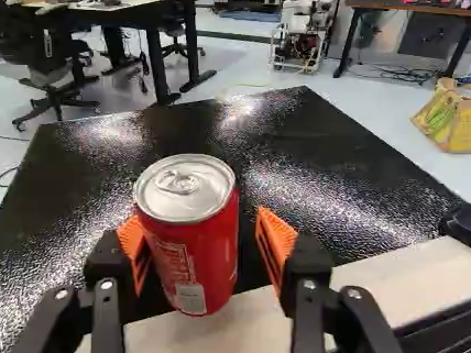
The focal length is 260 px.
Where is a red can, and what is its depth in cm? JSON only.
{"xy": [203, 266], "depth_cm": 14.7}
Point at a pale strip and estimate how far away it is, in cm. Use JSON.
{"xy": [407, 288], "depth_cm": 19.6}
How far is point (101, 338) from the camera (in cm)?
10.0
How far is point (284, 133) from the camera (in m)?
0.373
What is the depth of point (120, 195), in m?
0.295
